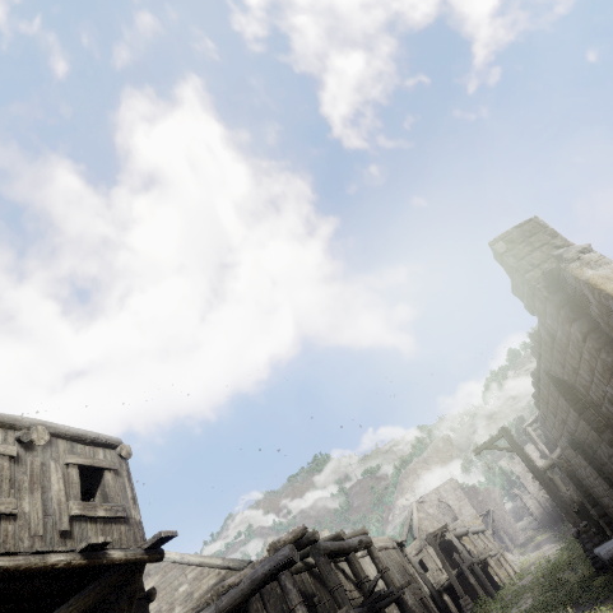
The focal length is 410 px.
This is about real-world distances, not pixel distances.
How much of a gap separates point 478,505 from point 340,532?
209ft

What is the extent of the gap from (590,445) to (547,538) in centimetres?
5046

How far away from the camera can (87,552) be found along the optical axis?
857cm

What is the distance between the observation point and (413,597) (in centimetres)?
2247

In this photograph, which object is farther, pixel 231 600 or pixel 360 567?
pixel 360 567

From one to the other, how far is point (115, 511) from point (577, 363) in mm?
11485

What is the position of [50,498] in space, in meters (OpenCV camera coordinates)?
(-5.07, 3.86, 8.83)

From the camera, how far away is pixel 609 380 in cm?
777

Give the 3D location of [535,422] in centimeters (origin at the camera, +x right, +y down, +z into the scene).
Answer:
(2713, 1360, 4565)

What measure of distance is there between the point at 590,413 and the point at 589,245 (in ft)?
22.8

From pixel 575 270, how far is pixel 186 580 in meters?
17.3

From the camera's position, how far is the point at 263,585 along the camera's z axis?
12.5 meters

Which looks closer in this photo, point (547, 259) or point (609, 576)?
point (547, 259)

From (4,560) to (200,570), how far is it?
1066 cm

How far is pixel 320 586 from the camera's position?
657 inches

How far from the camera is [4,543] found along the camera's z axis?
7623mm

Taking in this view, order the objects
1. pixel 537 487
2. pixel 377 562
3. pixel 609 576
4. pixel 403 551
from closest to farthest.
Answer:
pixel 609 576 → pixel 377 562 → pixel 403 551 → pixel 537 487

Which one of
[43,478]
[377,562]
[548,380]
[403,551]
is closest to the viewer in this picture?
[43,478]

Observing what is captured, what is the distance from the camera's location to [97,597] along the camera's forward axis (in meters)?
8.67

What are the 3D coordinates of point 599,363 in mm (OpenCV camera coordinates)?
(5982, 1162, 7745)

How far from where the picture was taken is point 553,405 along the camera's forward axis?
45.3ft

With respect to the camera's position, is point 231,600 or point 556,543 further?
point 556,543

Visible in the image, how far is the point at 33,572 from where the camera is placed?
767cm
